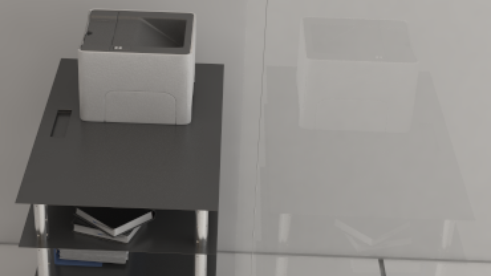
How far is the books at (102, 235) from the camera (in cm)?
345.7
